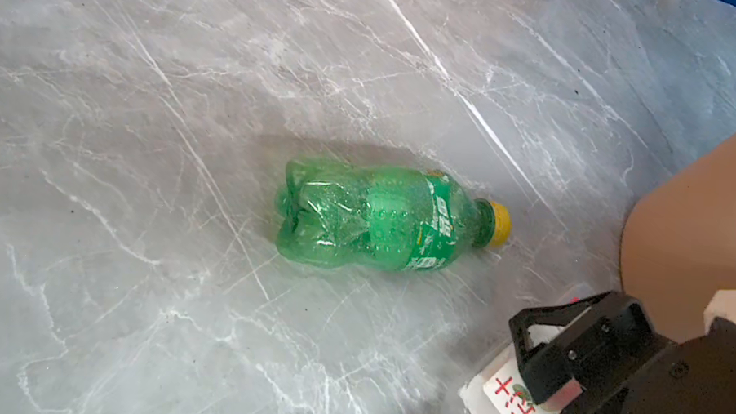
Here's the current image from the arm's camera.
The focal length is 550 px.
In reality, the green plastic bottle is 57 millimetres wide.
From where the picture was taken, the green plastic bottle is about 321 millimetres away.
